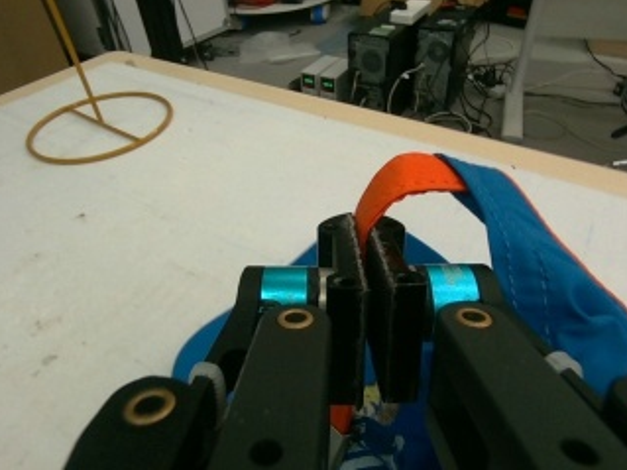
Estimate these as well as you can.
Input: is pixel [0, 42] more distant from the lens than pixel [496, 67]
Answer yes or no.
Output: no
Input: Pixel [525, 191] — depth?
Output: 13.8 in
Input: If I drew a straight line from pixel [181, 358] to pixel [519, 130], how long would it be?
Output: 61.7 in
